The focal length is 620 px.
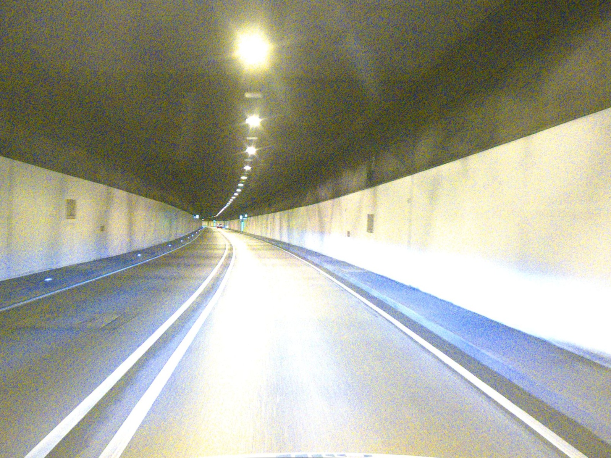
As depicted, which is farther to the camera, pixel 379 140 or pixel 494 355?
pixel 379 140

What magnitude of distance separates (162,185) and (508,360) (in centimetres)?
3706

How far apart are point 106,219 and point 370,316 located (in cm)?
1612

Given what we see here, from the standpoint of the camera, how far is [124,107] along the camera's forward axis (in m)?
18.9

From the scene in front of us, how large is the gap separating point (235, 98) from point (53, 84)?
480 centimetres

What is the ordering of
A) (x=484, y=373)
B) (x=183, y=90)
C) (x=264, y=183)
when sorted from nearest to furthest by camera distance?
(x=484, y=373)
(x=183, y=90)
(x=264, y=183)

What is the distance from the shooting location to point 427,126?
1417 centimetres

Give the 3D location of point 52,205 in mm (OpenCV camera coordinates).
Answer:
(-7186, -634, 17382)

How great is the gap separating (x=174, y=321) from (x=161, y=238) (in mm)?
33677

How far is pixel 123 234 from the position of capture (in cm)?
2762

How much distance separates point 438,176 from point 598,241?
6.45 metres

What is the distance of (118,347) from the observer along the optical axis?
24.9 ft

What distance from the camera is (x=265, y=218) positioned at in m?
75.0

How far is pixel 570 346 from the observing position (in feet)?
23.8

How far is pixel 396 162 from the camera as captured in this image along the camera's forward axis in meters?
17.1

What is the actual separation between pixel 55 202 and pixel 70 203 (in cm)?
141

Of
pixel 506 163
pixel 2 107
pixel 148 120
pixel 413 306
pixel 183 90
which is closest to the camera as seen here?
pixel 506 163

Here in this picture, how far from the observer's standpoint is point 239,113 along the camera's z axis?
19.6 metres

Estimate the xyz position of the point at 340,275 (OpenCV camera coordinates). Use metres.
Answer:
(1.07, 1.38, 19.25)

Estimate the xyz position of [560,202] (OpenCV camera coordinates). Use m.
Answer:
(3.17, -0.31, 7.71)

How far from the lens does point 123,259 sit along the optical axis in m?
22.9

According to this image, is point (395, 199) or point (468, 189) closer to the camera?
point (468, 189)

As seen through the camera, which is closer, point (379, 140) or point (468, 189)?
point (468, 189)
